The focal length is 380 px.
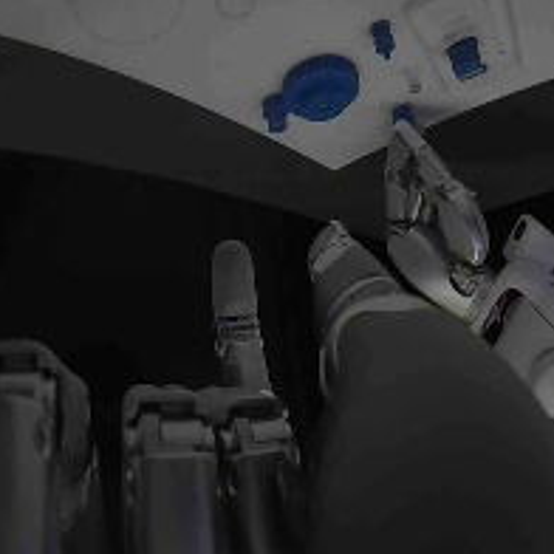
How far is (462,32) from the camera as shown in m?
0.237

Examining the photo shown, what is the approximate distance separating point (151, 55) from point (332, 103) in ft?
0.445

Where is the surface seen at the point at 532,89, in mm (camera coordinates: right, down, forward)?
(244, -158, 310)

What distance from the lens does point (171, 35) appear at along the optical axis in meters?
0.223

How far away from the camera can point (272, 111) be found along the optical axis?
0.980 feet

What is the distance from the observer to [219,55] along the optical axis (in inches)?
9.82

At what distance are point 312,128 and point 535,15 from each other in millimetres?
212

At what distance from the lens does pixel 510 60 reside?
26.7 centimetres

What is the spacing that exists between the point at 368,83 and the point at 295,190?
0.214 meters

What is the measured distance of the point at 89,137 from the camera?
299 mm

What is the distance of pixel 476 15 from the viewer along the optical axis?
0.221 meters

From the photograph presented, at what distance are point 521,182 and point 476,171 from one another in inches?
5.16

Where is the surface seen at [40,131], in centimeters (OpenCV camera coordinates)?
(-18.8, -9.8, 27.1)

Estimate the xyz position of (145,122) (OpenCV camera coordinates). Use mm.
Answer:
(-110, -104, 305)

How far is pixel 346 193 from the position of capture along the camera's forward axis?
53.9 centimetres

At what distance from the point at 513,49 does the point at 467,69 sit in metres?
0.057

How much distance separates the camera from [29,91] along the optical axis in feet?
0.751

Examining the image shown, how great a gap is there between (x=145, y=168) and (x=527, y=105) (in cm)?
39.7
